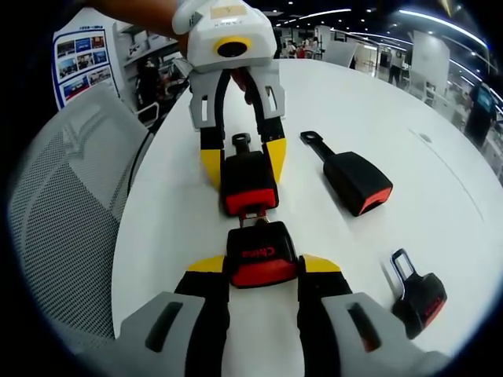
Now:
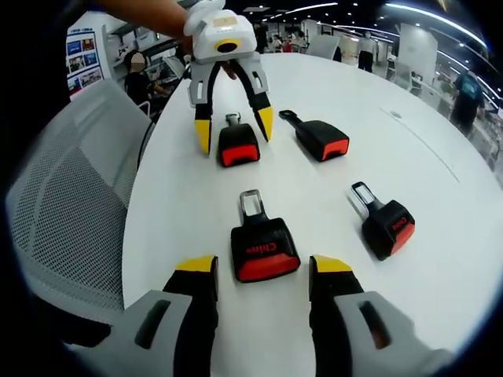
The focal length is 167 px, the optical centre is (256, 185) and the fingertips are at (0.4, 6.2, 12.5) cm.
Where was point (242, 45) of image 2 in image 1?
[254, 47]
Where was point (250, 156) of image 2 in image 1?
[265, 203]
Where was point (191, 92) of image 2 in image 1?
[193, 112]
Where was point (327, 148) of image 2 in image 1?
[368, 201]
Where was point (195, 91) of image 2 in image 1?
[198, 111]
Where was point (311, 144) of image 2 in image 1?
[345, 190]
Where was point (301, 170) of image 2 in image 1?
[330, 229]
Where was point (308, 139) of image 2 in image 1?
[340, 181]
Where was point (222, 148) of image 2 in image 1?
[226, 192]
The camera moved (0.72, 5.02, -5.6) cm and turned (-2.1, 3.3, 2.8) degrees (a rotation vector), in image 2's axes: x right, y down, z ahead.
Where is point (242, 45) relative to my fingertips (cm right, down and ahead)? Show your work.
Same point in image 1: (254, 47)
Lens distortion: too large to triangulate
Estimated depth ≈ 15.0 cm
Right of the camera ≈ -1.7 cm
Down from the camera ≈ -17.0 cm
From the fingertips = (right, down, depth) - fingertips = (-1.7, -17.0, 15.0) - (0.4, 6.2, 12.5) = (-2.1, -23.2, 2.5) cm
Between the fingers? no
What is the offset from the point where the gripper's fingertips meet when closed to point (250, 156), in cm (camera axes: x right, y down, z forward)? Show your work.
Same point in image 1: (265, 203)
Lens distortion: small
Corrected for the turn = (265, 203) rotated by (2.1, -3.3, -2.8) degrees = (256, 197)
Shift in y = 197 - 156 = 41 px
Pixels from centre = 197 - 185 = 12 px
Depth = (focal length × move down - pixels from centre × move ahead) / shift = (167 × 5.02 - 12 × (-5.6)) / 41 = (838.34 - (-67.2)) / 41 = 905.54 / 41 = 22.1 cm
Right of the camera = (x - centre x) × depth / focal length = (250 - 256) × 22.1 / 167 = -0.8 cm
Down from the camera = (y - centre y) × depth / focal length = (156 - 185) × 22.1 / 167 = -3.8 cm
From the fingertips = (right, down, depth) - fingertips = (-0.8, -3.8, 22.1) - (0.4, 6.2, 12.5) = (-1.2, -10.0, 9.6) cm
Between the fingers? no
